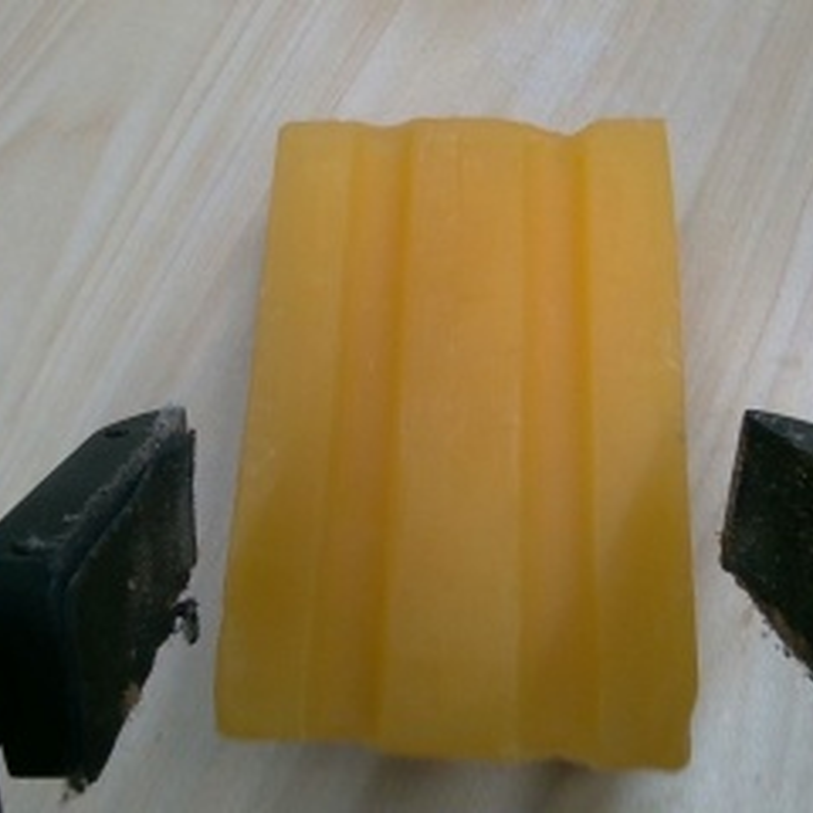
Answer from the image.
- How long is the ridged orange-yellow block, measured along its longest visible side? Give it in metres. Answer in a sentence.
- I make the ridged orange-yellow block about 0.104 m.
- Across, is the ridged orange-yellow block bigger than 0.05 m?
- Yes.
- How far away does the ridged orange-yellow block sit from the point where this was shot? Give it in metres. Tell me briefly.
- Close to 0.114 m.
